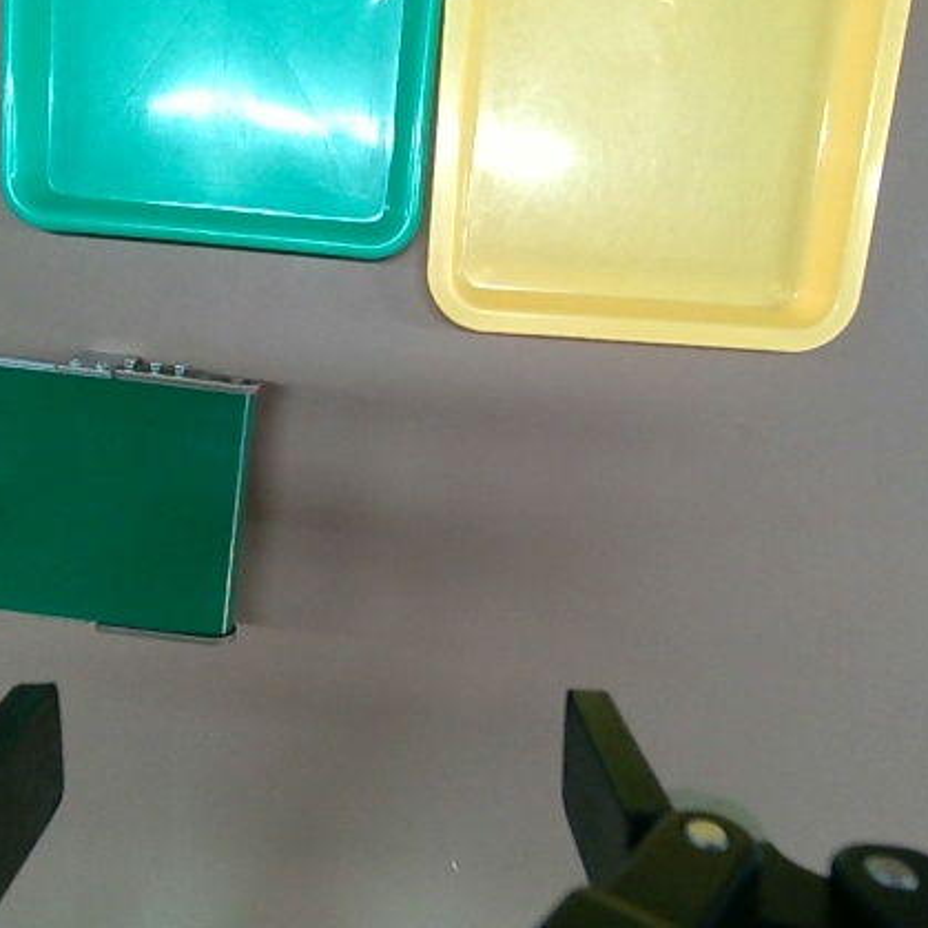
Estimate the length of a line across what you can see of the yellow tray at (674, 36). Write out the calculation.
True size ≈ 26.3 cm
Edge pixels: (442, 80), (889, 110)
Size in the image = √((889 − 442)² + (110 − 80)²) = 448 px
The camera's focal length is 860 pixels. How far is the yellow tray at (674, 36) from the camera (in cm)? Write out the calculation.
Depth = focal length × true size ÷ size in the image = 860 × 26.3 ÷ 448 = 50.5 cm
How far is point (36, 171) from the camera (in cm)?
52.2
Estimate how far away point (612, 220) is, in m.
0.535
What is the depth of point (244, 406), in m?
0.492
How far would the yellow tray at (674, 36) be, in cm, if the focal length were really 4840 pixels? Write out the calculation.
Depth = focal length × true size ÷ size in the image = 4840 × 26.3 ÷ 448 = 284.1 cm
